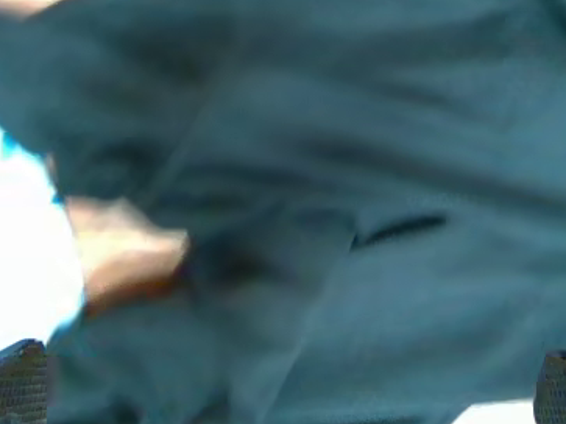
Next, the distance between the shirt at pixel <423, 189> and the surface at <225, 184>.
12 centimetres.

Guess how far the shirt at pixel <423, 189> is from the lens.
30 centimetres.

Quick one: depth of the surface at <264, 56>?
28 centimetres.

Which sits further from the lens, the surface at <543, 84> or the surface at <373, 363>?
The surface at <373, 363>.

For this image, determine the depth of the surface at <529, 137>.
29 centimetres.

